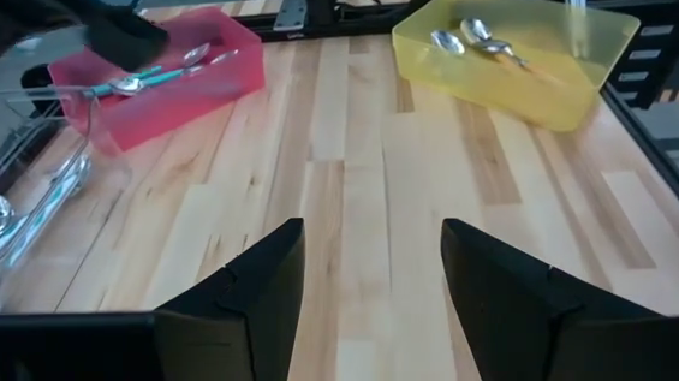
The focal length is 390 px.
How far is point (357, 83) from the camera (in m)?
0.55
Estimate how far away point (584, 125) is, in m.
0.45
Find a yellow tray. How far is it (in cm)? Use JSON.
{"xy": [570, 40], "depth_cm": 53.5}
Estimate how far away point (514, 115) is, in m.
0.46
